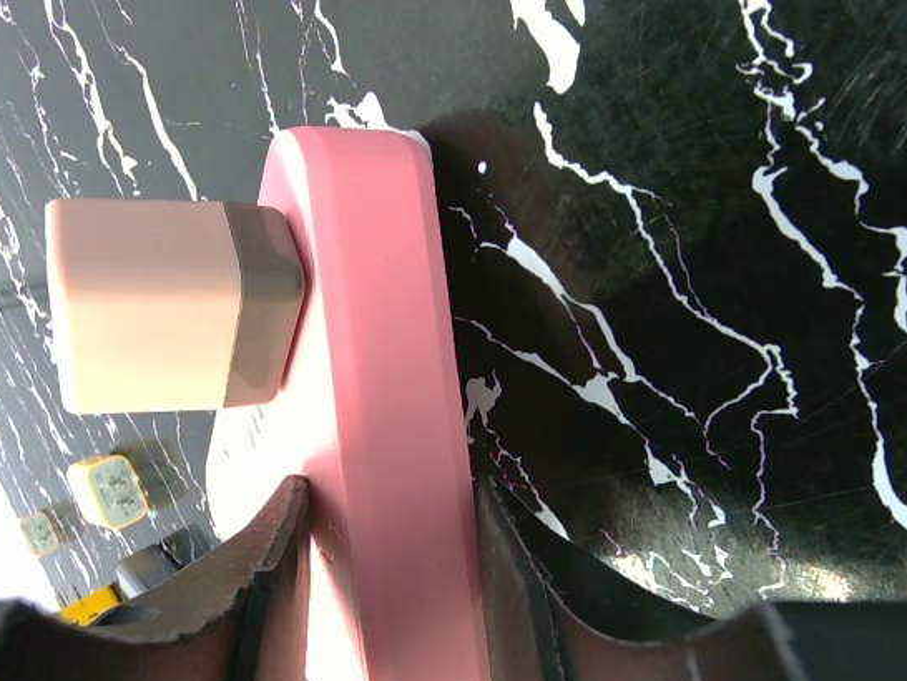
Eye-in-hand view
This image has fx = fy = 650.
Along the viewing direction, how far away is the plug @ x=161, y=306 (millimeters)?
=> roughly 117 millimeters
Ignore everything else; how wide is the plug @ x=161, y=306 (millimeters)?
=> roughly 44 millimeters
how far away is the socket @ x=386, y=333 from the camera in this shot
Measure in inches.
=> roughly 5.0 inches
